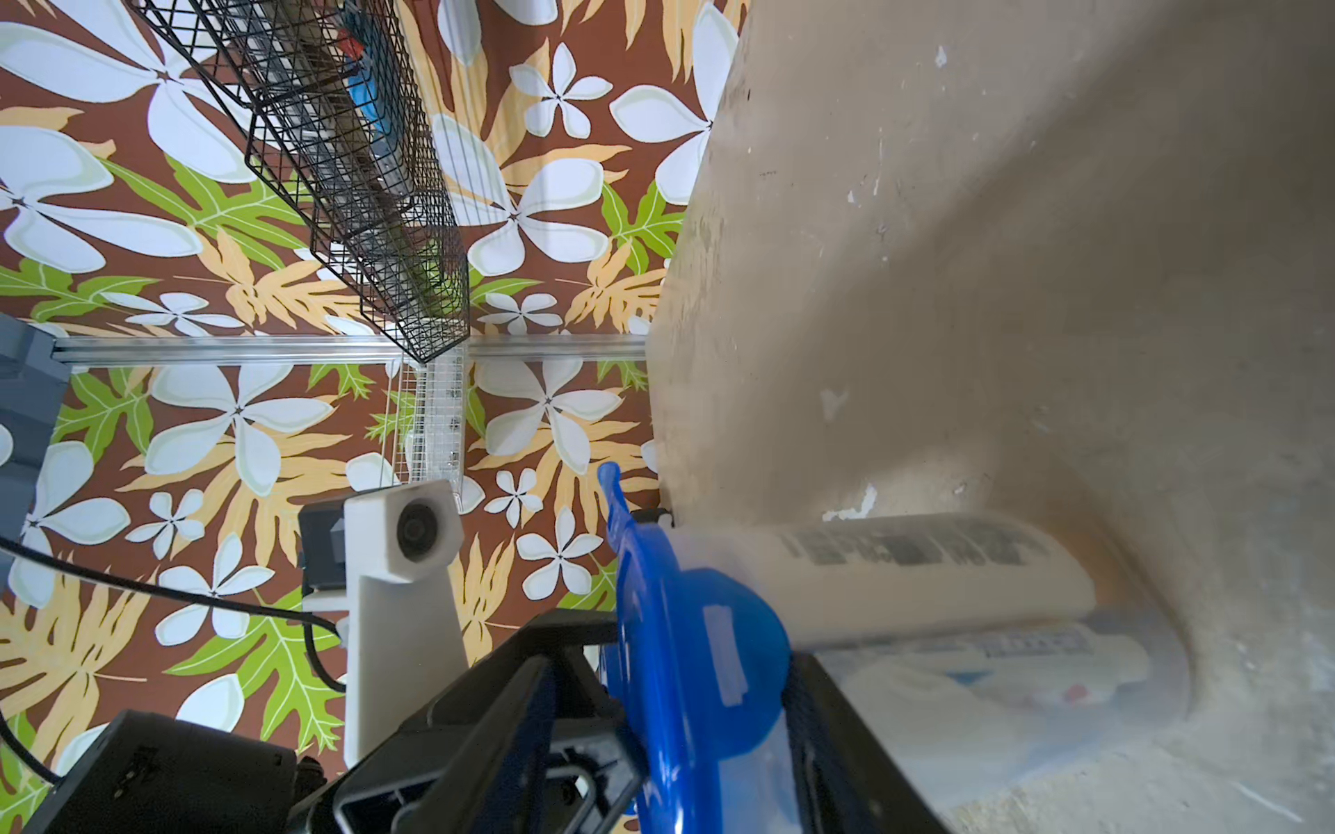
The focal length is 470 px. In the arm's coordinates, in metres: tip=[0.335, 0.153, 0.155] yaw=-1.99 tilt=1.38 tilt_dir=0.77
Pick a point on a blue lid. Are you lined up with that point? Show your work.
Blue lid: pixel (701, 647)
Going straight down, the gripper lands at: (751, 671)
Error right in the image: about -0.004 m
Error up in the image: about 0.004 m
Image right, in the arm's axes = (cos(yaw), sin(yaw)) = (cos(-1.99), sin(-1.99)) = (-0.407, -0.913)
Image up, in the arm's axes = (-sin(yaw), cos(yaw)) = (0.913, -0.407)
Move = error right * image right + error up * image up = -0.004 * (-0.407, -0.913) + 0.004 * (0.913, -0.407) = (0.005, 0.002) m
New position = tip + move = (0.335, 0.153) + (0.005, 0.002) = (0.340, 0.155) m
Length of the move = sqrt(0.005^2 + 0.002^2) = 0.005 m
Lined up (within 0.02 m)? 0.005 < 0.02, so yes
